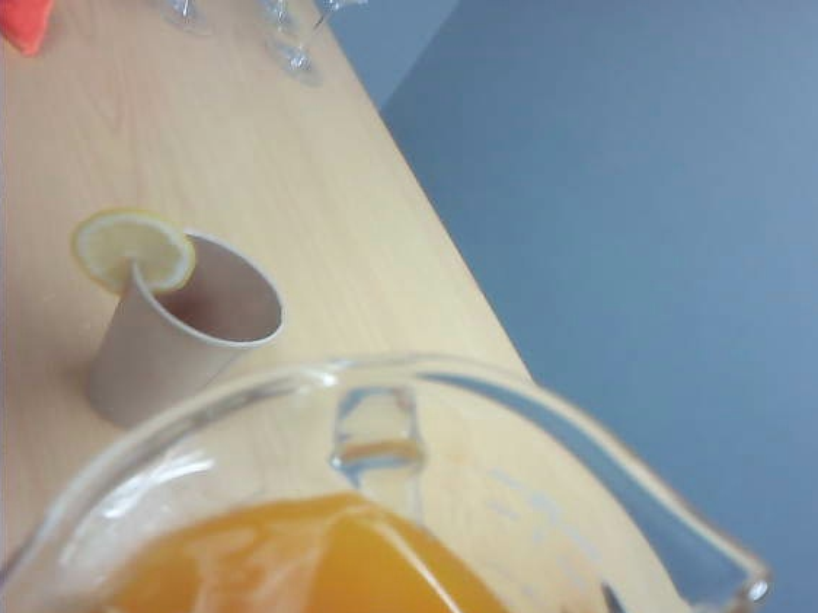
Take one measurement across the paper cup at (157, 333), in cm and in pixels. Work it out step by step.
Physical size ≈ 10.2 cm
Endpoints: (89, 380), (255, 267)
Size in pixels = √((255 − 89)² + (380 − 267)²) = 201 px
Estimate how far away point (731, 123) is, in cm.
155.4
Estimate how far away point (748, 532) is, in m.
1.442
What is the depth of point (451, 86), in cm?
229.5
